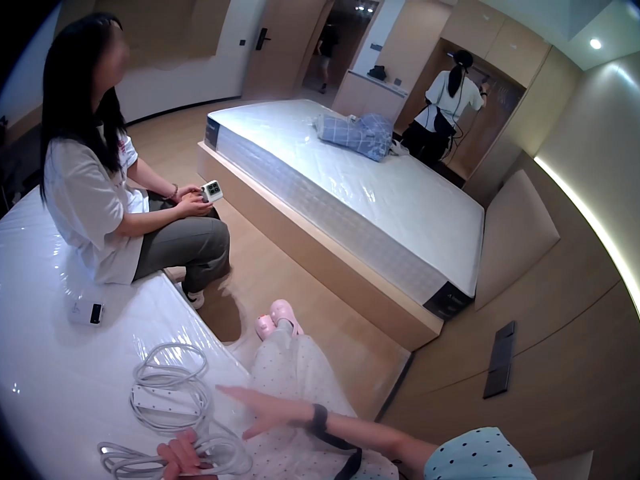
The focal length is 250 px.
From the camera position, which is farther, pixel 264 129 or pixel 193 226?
pixel 264 129

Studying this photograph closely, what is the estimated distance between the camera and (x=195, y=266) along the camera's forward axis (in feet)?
2.489

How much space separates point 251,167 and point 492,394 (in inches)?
60.49

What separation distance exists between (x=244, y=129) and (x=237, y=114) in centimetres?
22.3

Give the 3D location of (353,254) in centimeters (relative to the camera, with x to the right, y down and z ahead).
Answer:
(16.5, 7.3, 120.0)

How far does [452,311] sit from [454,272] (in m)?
0.190

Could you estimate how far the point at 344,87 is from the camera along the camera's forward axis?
2379mm

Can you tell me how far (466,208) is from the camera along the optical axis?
146.0cm

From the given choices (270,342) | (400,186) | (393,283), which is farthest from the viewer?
(400,186)

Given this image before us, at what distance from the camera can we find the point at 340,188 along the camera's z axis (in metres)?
1.177

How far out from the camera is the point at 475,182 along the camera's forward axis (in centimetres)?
183.6

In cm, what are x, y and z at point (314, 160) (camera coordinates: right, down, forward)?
(-3.4, -43.2, 129.5)

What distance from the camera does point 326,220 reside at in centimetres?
123.5

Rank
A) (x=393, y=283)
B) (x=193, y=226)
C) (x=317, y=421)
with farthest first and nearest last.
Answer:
(x=393, y=283), (x=193, y=226), (x=317, y=421)

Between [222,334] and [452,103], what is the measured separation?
223.8 centimetres

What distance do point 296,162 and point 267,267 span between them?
1.949 feet

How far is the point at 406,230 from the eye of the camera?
1099 millimetres

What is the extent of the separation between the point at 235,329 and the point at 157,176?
0.768 m

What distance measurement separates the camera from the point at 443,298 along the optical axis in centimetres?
102.4

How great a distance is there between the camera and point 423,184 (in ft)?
4.845

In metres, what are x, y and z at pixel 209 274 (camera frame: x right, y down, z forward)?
(-0.394, 0.118, 0.806)

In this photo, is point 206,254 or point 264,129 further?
point 264,129

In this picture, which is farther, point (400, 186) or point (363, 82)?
point (363, 82)
